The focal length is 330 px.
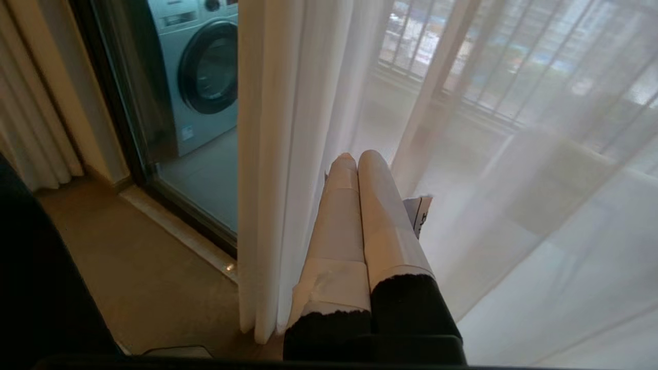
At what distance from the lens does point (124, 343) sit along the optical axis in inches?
47.10

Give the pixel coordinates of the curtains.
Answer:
[288,128]
